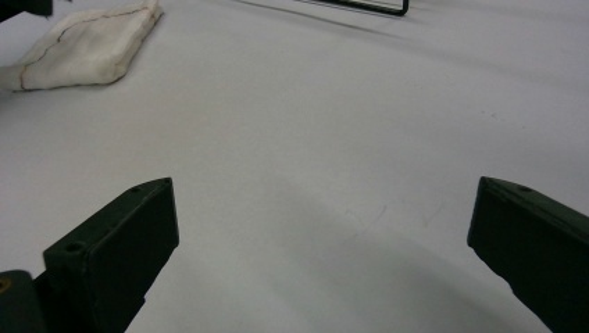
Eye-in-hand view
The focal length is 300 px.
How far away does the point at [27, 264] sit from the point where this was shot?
About 0.170 m
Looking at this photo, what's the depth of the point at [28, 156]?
About 0.234 m
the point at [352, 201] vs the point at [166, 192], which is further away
The point at [352, 201]
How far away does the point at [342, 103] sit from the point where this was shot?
About 0.190 m
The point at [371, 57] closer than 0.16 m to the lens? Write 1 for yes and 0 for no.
0
